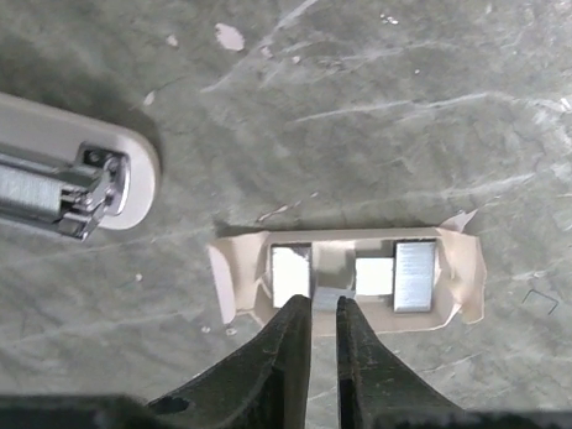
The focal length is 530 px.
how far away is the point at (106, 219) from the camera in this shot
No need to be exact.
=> about 16 cm
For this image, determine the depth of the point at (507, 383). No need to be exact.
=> about 19 cm
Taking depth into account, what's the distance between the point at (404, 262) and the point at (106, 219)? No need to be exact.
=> about 9 cm
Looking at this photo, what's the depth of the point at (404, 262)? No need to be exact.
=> about 17 cm
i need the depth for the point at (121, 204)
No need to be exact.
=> about 16 cm
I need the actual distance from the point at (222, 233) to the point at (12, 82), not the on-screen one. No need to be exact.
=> about 7 cm
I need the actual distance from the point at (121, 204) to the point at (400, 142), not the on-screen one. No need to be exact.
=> about 8 cm
